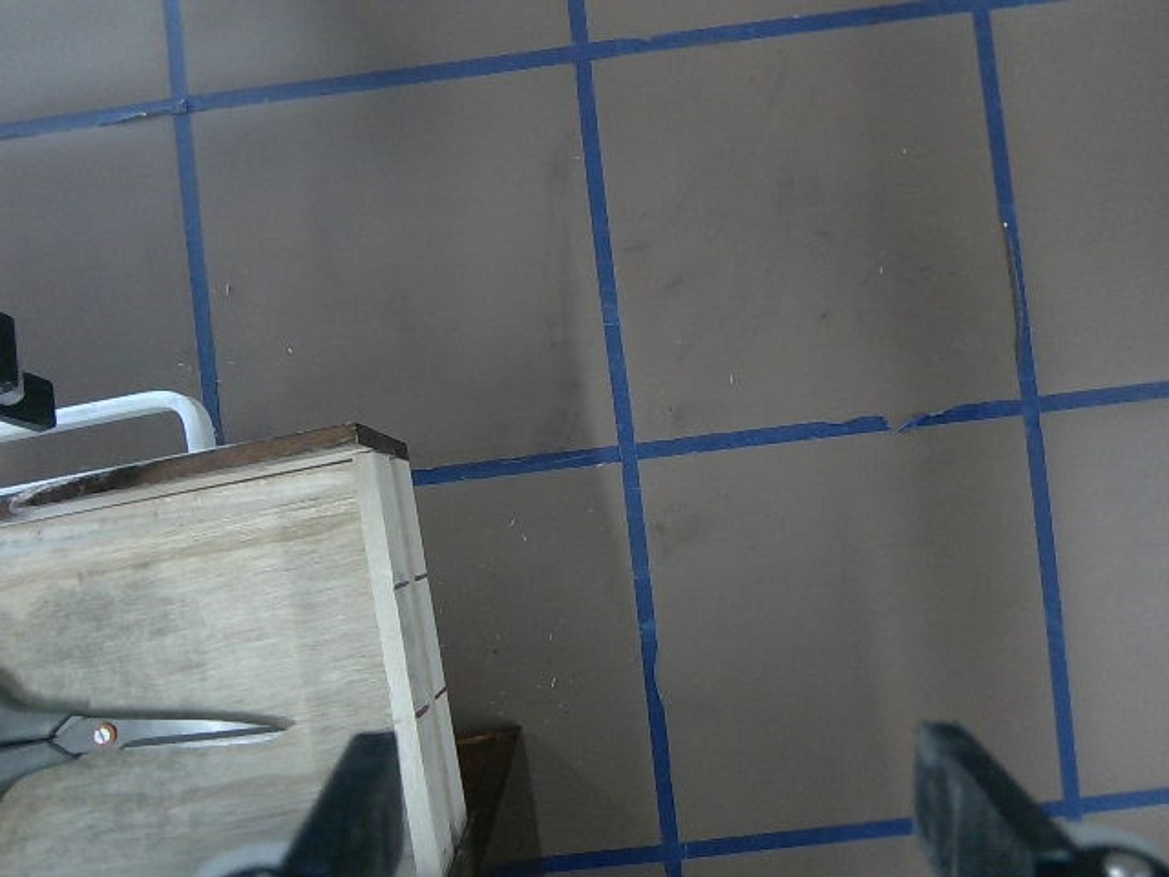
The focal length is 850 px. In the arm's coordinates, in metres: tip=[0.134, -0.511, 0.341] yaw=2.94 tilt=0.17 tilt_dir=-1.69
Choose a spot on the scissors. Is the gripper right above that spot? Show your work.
Scissors: pixel (130, 731)
Where the gripper would land: (623, 574)
Gap right in the image ≈ -0.215 m
Gap up in the image ≈ -0.051 m
Image right, in the arm's axes = (cos(yaw), sin(yaw)) = (cos(2.94), sin(2.94)) = (-0.980, 0.200)
Image up, in the arm's axes = (-sin(yaw), cos(yaw)) = (-0.200, -0.980)
Move = gap right * image right + gap up * image up = -0.215 * (-0.980, 0.200) + (-0.051) * (-0.200, -0.980) = (0.221, 0.007) m
Target = tip + move = (0.134, -0.511) + (0.221, 0.007) = (0.355, -0.504) m
Length of the move = sqrt(0.221^2 + 0.007^2) = 0.221 m
Lined up (within 0.02 m)? 0.221 >= 0.02, so no
